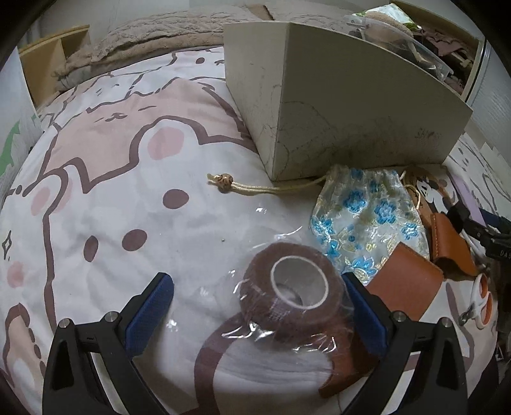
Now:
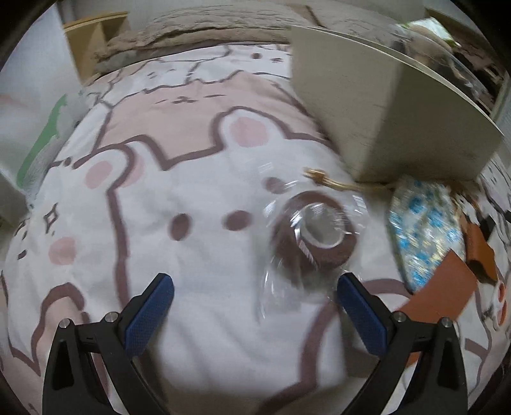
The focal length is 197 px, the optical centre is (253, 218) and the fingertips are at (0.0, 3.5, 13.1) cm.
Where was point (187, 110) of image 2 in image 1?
[119, 126]
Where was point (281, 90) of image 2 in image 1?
[211, 93]
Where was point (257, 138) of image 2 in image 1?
[172, 148]
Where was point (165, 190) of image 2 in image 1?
[82, 213]
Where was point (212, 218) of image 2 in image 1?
[115, 239]
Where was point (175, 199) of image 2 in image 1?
[88, 222]
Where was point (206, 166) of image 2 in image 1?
[118, 185]
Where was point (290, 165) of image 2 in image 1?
[197, 173]
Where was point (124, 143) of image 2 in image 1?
[62, 168]
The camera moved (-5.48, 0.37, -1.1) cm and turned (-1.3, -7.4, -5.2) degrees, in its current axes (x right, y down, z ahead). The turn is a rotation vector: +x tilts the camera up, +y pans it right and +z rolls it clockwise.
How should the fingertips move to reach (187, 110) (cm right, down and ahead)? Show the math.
In image 1: (119, 126)
Lens distortion: too large to triangulate
Estimated depth ≈ 22.2 cm
Right of the camera ≈ -8.7 cm
Down from the camera ≈ -14.4 cm
Offset = (right, down, depth) − fingertips = (-8.7, -14.4, 22.2) − (0.0, 3.5, 13.1) = (-8.7, -17.9, 9.1) cm
If I closed now, would that point be between the fingertips? no
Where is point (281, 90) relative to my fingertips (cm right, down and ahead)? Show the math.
In image 1: (211, 93)
Lens distortion: too large to triangulate
Estimated depth ≈ 24.6 cm
Right of the camera ≈ 4.2 cm
Down from the camera ≈ -19.1 cm
Offset = (right, down, depth) − fingertips = (4.2, -19.1, 24.6) − (0.0, 3.5, 13.1) = (4.2, -22.6, 11.5) cm
If I closed now, would that point be between the fingertips? no
